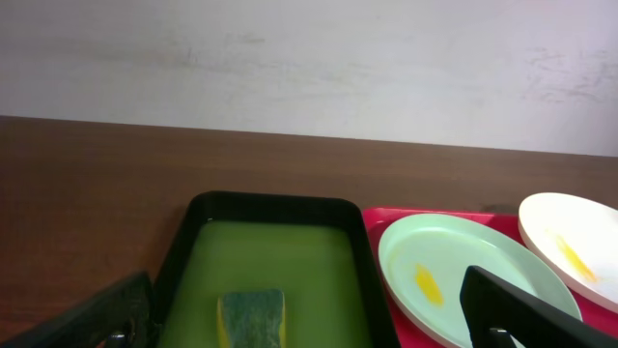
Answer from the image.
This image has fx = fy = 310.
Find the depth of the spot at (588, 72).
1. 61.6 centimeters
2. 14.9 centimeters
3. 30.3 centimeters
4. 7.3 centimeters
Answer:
1. 61.6 centimeters
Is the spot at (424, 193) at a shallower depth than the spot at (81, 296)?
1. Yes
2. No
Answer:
2. No
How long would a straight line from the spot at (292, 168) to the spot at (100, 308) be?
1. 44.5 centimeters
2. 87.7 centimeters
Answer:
1. 44.5 centimeters
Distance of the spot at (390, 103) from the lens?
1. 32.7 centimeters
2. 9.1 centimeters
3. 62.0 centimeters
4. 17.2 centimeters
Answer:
3. 62.0 centimeters
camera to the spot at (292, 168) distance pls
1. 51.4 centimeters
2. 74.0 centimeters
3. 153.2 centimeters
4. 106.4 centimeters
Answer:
1. 51.4 centimeters
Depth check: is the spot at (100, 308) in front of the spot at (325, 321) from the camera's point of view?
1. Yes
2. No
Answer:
1. Yes
